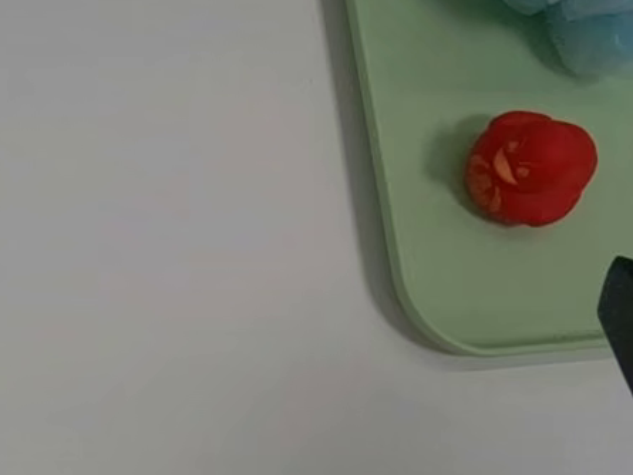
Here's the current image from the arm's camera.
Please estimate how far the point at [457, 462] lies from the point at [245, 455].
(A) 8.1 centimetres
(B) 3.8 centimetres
(A) 8.1 centimetres

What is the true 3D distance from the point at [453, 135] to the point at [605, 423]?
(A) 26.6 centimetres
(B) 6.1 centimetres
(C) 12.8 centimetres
(C) 12.8 centimetres

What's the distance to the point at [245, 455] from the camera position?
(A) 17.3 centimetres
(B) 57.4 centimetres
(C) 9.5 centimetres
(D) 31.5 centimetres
(D) 31.5 centimetres

